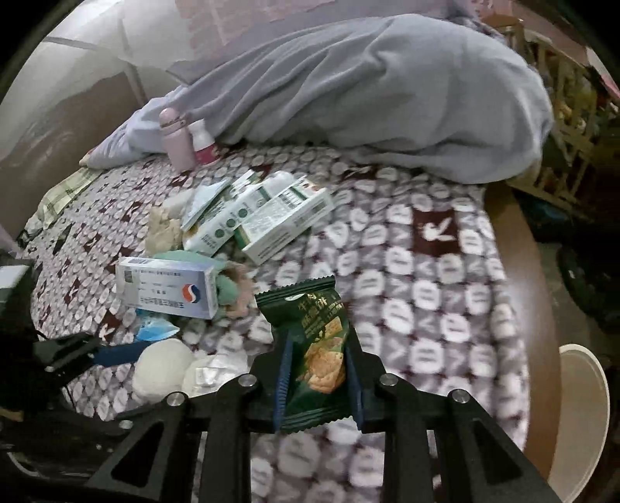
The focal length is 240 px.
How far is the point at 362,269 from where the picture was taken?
0.202m

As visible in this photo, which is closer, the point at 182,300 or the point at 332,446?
the point at 332,446

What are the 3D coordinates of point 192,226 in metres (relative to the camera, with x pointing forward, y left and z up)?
(0.246, 0.137, 0.055)

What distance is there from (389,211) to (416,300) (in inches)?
3.94

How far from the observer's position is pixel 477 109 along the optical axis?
155mm

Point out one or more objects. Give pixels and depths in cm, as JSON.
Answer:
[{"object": "bed", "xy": [446, 294], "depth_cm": 17.3}, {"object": "dark green snack packet", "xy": [310, 333], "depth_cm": 11.5}]

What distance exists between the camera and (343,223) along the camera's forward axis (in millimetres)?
237

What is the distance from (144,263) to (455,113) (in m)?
0.338

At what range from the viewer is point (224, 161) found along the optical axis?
425mm

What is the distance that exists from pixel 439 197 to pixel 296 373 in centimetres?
23.6

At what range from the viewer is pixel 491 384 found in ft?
0.373

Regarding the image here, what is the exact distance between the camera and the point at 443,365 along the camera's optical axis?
138 mm

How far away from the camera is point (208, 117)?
0.376 meters

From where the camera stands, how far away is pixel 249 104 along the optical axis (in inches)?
12.13

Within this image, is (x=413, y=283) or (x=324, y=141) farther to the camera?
(x=324, y=141)

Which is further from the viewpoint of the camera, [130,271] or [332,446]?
[130,271]

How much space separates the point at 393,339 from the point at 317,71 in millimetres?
309

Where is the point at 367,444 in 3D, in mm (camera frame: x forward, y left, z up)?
(118, -35, -106)
